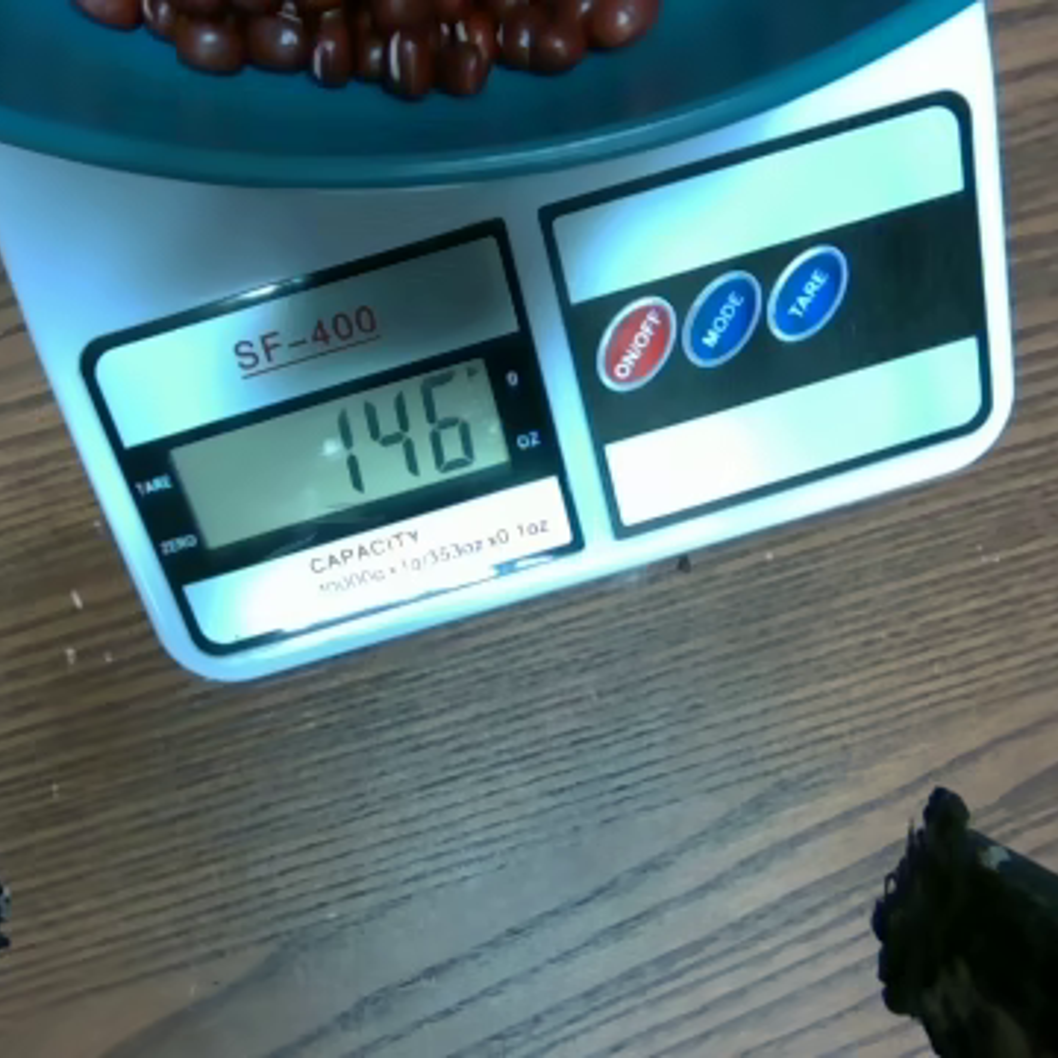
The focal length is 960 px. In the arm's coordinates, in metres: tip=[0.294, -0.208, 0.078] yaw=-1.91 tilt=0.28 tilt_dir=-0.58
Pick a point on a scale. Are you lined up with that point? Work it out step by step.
Scale: at (436, 398)
Spot straight below the gripper: (426, 625)
Offset right in the picture ≈ 0.001 m
Offset up in the picture ≈ 0.043 m
Picture right, in the arm's axes = (cos(yaw), sin(yaw)) = (cos(-1.91), sin(-1.91)) = (-0.333, -0.943)
Picture up, in the arm's axes = (-sin(yaw), cos(yaw)) = (0.943, -0.333)
Move = offset right × picture right + offset up × picture up = 0.001 × (-0.333, -0.943) + 0.043 × (0.943, -0.333) = (0.040, -0.015) m
Goal = tip + move = (0.294, -0.208) + (0.040, -0.015) = (0.334, -0.223) m
Length of the move = √(0.040² + (-0.015)²) = 0.043 m
Lined up (within 0.02 m)? 0.043 ≥ 0.02, so no
